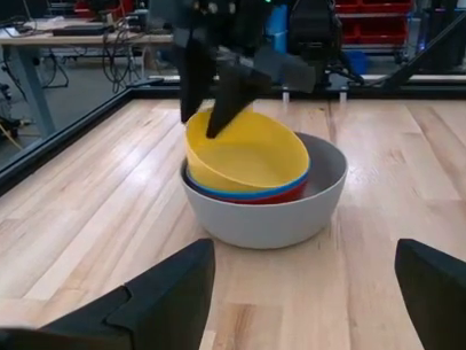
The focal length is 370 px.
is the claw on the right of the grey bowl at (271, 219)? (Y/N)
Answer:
Y
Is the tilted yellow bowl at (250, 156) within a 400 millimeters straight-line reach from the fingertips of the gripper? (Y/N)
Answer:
Y
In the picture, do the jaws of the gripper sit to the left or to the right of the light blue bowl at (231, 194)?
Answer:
right
